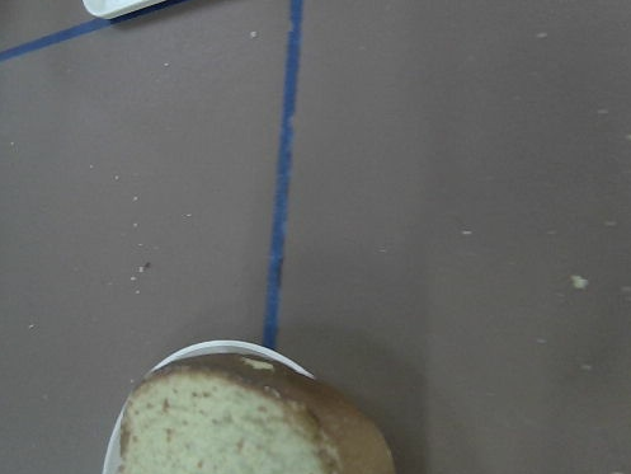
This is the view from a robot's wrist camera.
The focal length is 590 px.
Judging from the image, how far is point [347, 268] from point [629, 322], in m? 0.132 m
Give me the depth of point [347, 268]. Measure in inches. 12.4 in
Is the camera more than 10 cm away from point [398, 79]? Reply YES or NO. YES
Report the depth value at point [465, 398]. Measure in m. 0.272 m
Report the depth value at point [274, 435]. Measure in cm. 19.4 cm
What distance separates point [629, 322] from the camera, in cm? 24.3 cm
